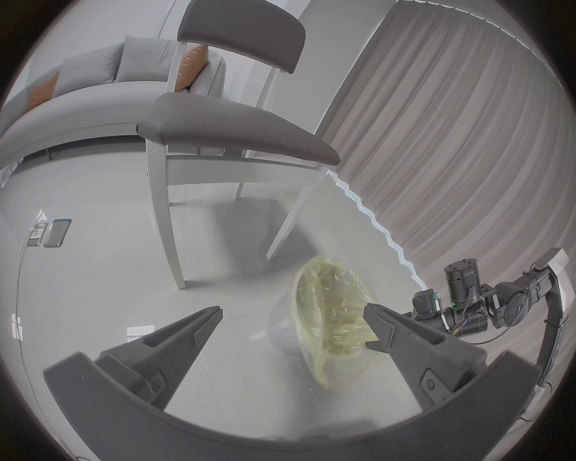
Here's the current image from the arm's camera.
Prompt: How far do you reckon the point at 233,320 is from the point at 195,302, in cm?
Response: It comes to 12.4 centimetres.

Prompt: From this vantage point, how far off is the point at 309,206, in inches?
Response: The depth is 40.4 inches.

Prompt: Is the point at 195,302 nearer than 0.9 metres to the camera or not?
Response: Yep.

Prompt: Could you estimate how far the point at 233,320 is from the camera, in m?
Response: 0.405 metres from the camera.

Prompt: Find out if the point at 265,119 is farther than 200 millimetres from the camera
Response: Yep.

